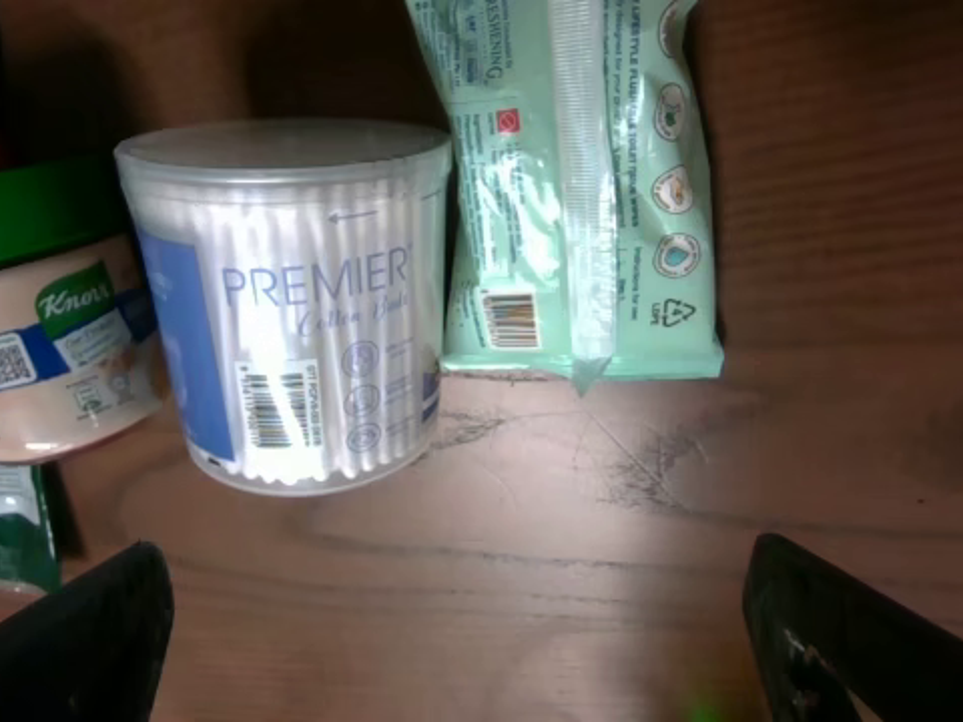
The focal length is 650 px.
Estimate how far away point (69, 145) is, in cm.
22.0
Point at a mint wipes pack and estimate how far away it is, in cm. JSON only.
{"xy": [564, 291], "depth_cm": 17.6}
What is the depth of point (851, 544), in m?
0.22
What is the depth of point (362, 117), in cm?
19.5
